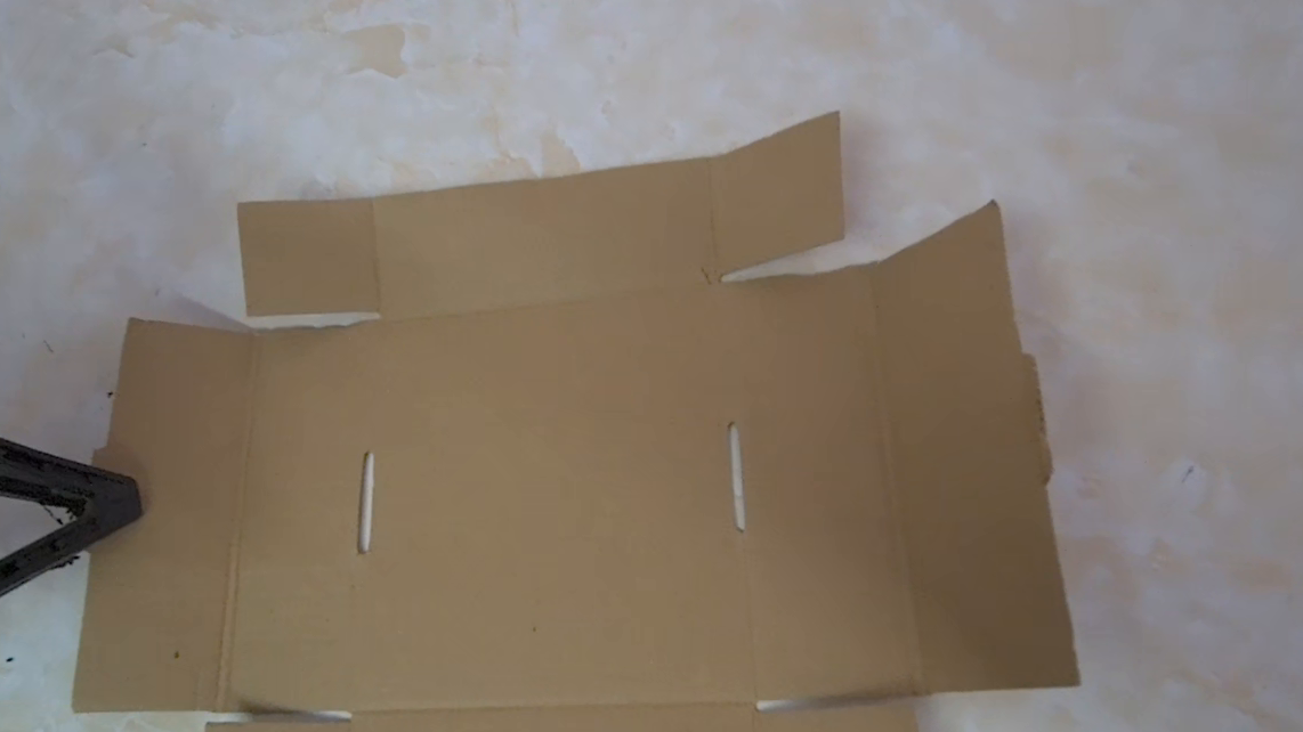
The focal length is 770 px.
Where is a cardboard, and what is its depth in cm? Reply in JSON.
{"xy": [575, 512], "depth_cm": 29.5}
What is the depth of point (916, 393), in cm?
27.3
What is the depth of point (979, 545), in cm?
24.6
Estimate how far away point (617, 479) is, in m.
0.296
